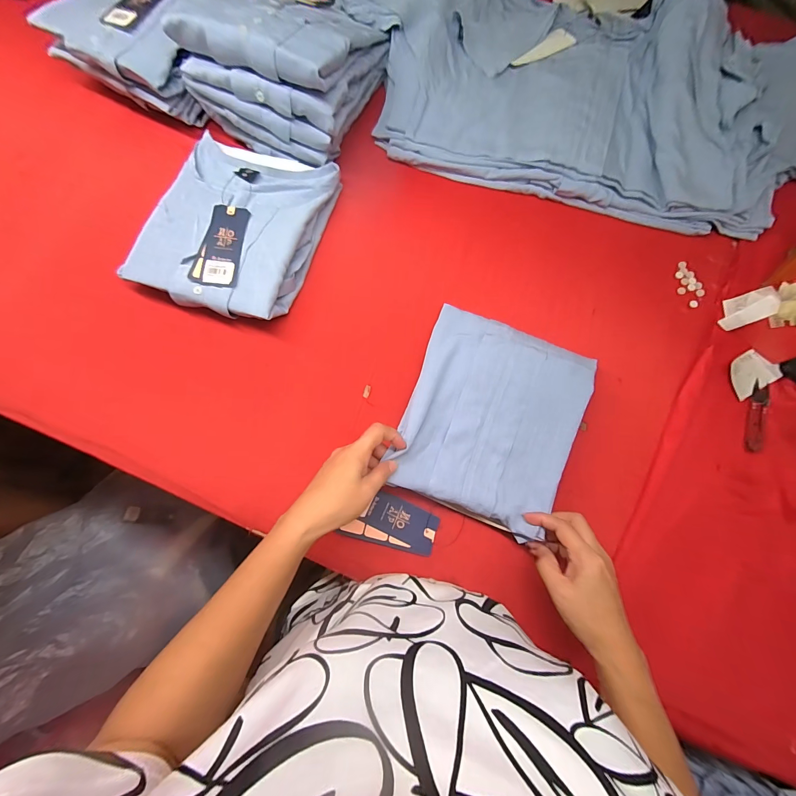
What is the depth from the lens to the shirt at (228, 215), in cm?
48.2
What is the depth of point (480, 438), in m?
0.395
